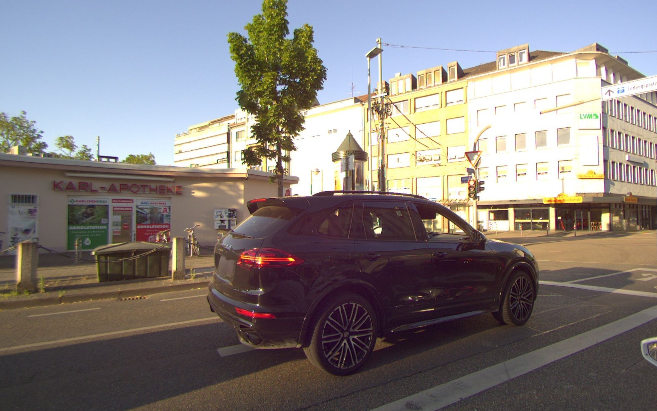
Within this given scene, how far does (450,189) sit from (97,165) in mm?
33972

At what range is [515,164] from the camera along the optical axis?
34912 millimetres

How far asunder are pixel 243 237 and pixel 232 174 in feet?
50.9

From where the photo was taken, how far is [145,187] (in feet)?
55.4

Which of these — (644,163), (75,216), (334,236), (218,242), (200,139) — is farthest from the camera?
(200,139)

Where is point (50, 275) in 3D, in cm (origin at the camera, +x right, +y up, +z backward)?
(-706, -164, -847)

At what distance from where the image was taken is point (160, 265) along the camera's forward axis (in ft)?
28.7

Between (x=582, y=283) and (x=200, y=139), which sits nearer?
(x=582, y=283)

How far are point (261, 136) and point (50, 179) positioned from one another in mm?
11410

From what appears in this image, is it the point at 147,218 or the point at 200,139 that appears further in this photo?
the point at 200,139

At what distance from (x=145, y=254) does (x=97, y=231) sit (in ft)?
31.9

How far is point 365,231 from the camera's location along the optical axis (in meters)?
3.86

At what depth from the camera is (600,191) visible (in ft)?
105

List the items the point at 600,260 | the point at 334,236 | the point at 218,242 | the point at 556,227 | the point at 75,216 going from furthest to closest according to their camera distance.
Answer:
the point at 556,227
the point at 75,216
the point at 600,260
the point at 218,242
the point at 334,236

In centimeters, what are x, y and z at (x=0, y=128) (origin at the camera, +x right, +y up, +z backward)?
(-2508, 580, -2558)

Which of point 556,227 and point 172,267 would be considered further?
point 556,227

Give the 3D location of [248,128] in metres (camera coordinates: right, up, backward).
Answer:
(-2.49, 2.28, -10.14)

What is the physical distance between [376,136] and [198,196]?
1000cm

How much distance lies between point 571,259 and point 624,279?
3.60m

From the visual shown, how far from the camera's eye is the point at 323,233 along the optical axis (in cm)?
313

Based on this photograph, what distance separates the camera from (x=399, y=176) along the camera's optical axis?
42120mm

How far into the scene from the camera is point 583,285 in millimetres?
7028

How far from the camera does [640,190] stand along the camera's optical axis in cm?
3788
